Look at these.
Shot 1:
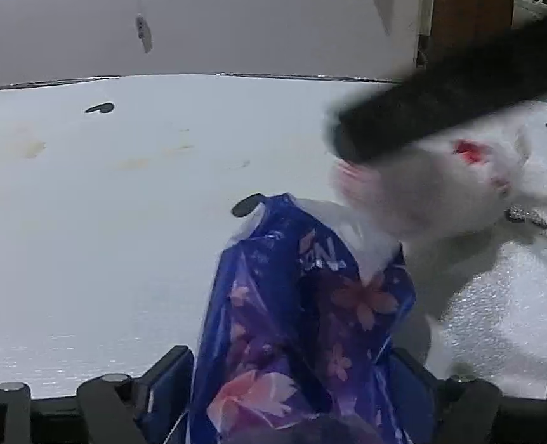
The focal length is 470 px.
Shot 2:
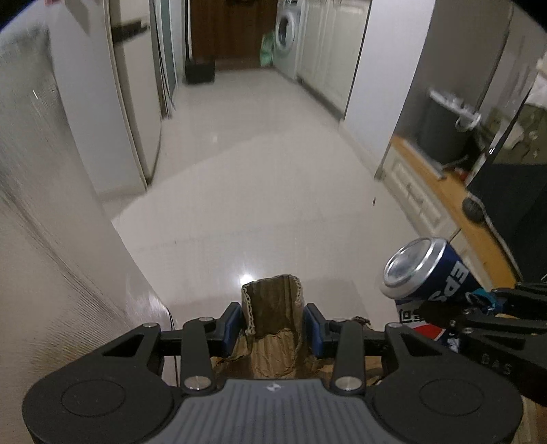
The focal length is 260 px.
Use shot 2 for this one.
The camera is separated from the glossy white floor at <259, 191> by 103.0 cm.
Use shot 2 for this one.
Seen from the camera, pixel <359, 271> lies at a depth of 84.7 cm.
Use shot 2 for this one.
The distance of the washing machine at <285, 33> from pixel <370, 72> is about 130.4 cm.
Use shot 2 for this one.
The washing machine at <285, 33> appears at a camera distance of 163.6 cm.
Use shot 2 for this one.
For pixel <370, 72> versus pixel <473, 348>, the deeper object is pixel <370, 72>.
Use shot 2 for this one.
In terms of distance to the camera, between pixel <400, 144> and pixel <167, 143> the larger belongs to pixel <167, 143>.
